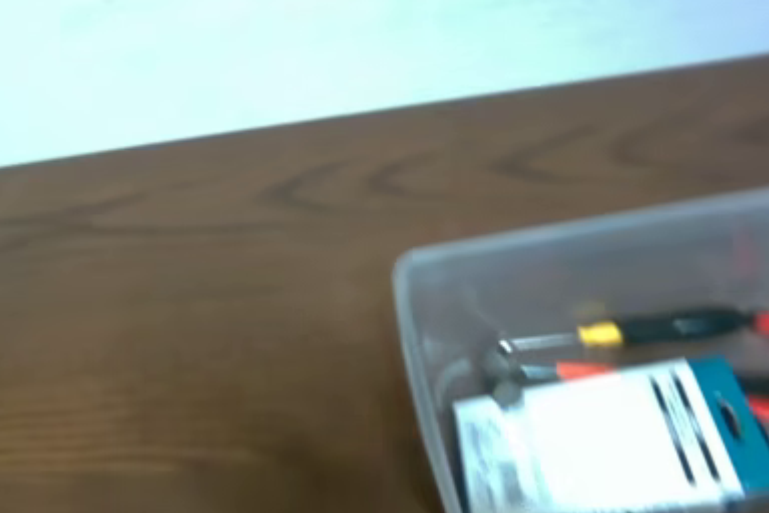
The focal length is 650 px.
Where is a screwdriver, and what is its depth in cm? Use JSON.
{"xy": [705, 321], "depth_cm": 42.1}
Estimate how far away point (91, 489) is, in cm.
42.4
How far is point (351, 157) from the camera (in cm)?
58.6
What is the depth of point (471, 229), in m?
0.51
